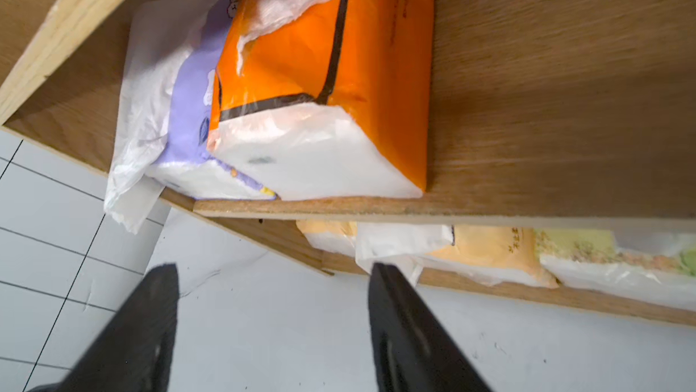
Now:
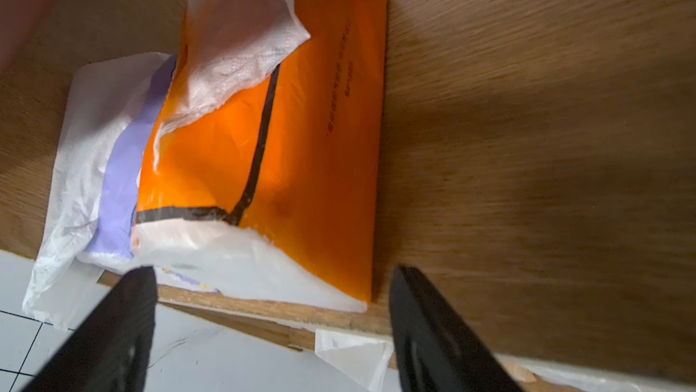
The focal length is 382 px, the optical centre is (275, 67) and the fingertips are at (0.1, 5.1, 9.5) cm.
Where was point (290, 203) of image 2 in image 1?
[366, 93]
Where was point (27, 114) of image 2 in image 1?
[96, 46]
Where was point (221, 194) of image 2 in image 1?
[307, 84]
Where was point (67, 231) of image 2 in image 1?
[141, 143]
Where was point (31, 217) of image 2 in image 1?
[102, 135]
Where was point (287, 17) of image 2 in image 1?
out of view
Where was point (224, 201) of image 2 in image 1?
[310, 89]
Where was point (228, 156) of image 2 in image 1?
[305, 60]
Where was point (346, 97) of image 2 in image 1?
[404, 18]
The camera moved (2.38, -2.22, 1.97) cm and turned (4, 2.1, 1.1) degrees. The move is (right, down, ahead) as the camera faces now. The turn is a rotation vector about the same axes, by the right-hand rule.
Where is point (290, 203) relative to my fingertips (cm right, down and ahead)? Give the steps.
Same point in image 1: (366, 93)
Lens distortion: small, but non-square pixels can throw off triangulation
Depth by eye ≈ 13.1 cm
Right of the camera ≈ 0.5 cm
Down from the camera ≈ 4.3 cm
From the fingertips = (right, down, depth) - fingertips = (0.5, 4.3, 13.1) - (0.1, 5.1, 9.5) = (0.4, -0.8, 3.6) cm
Between the fingers? no
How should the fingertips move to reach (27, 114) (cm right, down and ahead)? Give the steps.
Same point in image 1: (96, 46)
Lens distortion: small
With the camera's turn undone = (96, 46) rotated by (-4, -2.1, -1.1) degrees = (79, 76)
Shift in x = 79 - 27 = 52 px
Pixels from centre = 79 - 275 = -196 px
Depth = (focal length * move right - pixels from centre * move ahead) / shift = (382 * 2.38 - (-196) * 1.97) / 52 = (909.16 - (-386.12)) / 52 = 1295.28 / 52 = 24.9 cm
Right of the camera ≈ -16.1 cm
Down from the camera ≈ 2.8 cm
From the fingertips = (right, down, depth) - fingertips = (-16.1, 2.8, 24.9) - (0.1, 5.1, 9.5) = (-16.2, -2.3, 15.4) cm
Between the fingers? no
